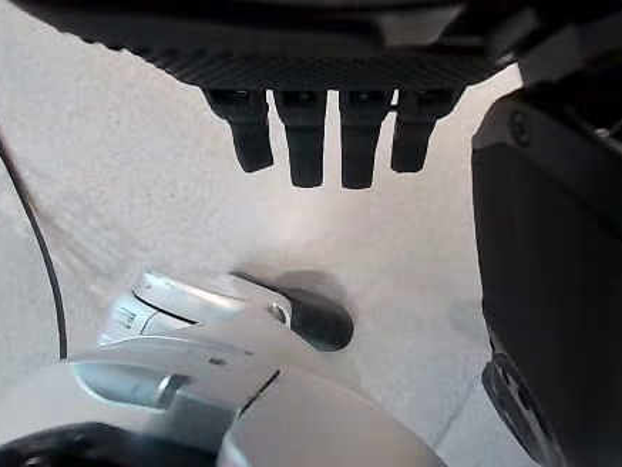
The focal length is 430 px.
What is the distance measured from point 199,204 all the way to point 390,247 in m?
0.25

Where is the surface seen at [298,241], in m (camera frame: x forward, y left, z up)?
(0.561, 0.015, -0.009)

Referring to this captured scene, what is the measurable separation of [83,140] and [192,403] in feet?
1.86

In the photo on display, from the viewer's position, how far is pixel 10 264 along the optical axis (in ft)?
1.98

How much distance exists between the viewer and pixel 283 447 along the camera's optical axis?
8.4 cm

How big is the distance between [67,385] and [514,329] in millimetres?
124

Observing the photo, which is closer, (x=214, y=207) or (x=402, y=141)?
(x=402, y=141)

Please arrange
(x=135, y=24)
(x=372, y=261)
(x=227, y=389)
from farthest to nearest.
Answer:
(x=372, y=261), (x=227, y=389), (x=135, y=24)

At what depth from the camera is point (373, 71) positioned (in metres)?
0.06

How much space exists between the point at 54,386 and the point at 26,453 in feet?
0.10

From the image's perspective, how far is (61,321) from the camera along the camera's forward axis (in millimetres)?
590

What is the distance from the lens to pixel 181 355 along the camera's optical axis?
137 mm

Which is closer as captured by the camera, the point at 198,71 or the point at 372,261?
the point at 198,71

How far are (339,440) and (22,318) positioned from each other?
0.64 meters

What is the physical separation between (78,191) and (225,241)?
0.657 feet

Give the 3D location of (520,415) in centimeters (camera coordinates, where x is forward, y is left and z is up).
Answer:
(7.3, -3.7, -3.2)

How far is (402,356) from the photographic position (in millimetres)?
543

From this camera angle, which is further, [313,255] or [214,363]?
[313,255]

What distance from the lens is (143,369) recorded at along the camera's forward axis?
0.12 metres

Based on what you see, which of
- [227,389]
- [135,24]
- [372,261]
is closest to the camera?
[135,24]

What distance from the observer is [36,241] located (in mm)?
601

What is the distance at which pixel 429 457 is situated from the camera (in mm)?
102

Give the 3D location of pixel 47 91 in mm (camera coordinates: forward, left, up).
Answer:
(587, 339, 184)
